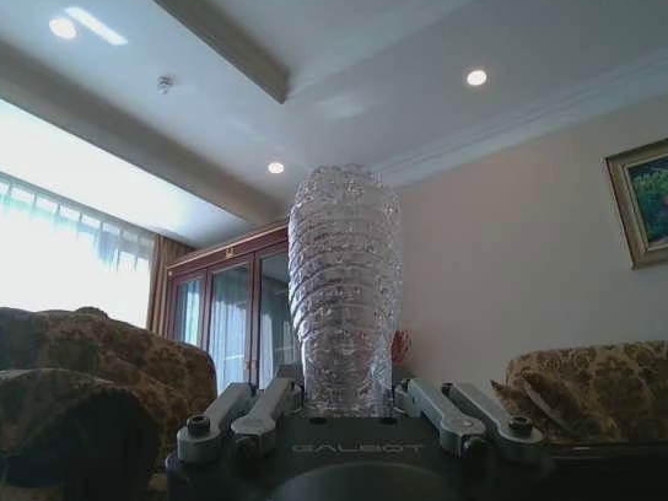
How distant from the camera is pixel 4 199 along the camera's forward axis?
332.1 cm

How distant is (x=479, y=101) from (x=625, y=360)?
1.730 meters

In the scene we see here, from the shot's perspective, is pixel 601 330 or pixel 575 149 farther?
pixel 575 149

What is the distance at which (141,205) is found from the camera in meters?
3.730

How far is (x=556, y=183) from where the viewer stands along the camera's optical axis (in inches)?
111.94

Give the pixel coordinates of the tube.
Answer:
(343, 294)

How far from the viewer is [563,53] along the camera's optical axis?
8.830ft

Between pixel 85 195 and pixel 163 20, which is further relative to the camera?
pixel 85 195

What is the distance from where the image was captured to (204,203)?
144.15 inches

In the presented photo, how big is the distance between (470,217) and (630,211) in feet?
2.854

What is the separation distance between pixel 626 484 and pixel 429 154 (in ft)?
10.046

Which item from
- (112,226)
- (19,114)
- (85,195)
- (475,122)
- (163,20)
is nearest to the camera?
(163,20)

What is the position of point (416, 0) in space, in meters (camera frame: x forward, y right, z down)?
(2.482, 0.419, -1.271)

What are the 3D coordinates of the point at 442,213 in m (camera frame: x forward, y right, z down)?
(3.226, 0.717, -0.246)

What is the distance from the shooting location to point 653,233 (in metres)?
2.467

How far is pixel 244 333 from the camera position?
3.416 metres

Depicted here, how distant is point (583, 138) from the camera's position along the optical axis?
2.840m

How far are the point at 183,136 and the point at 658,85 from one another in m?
2.862
